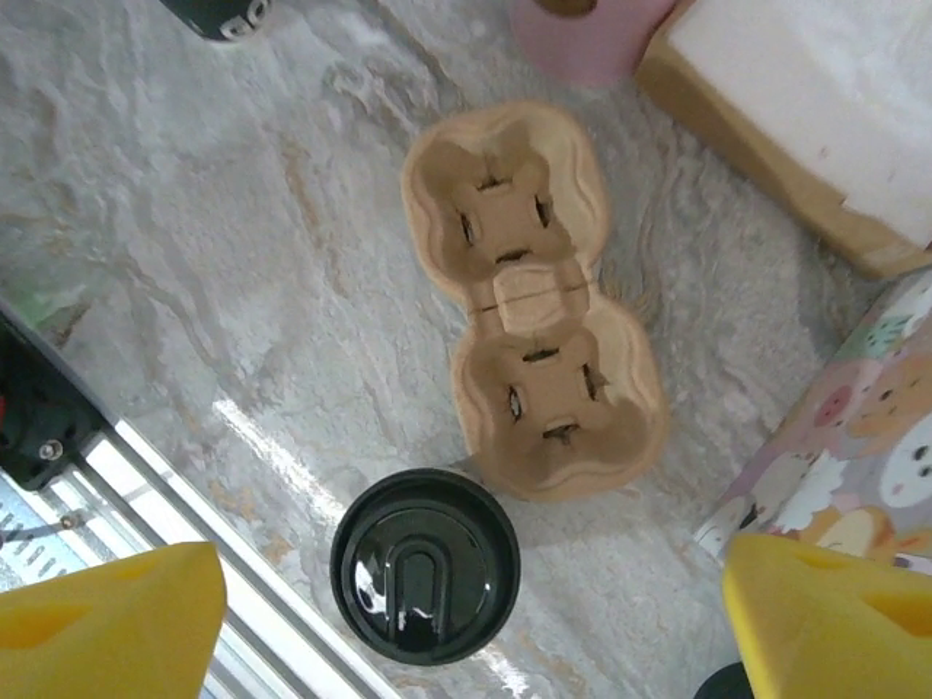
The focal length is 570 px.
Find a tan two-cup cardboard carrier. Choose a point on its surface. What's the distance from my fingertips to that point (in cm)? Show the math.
Where the fingertips would meet: pixel (474, 565), depth ≈ 9.3 cm
Tan two-cup cardboard carrier: pixel (532, 335), depth ≈ 30.5 cm
Forward = object depth - fingertip depth = 30.5 - 9.3 = 21.2 cm
Right of the fingertips ≈ 3.3 cm
Down from the fingertips ≈ -4.3 cm
Distance = √(forward² + right² + down²) = √(21.2² + 3.3² + (-4.3)²) = 21.9 cm
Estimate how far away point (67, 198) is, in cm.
40.3
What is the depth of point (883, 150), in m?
0.336
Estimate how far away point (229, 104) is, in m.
0.398
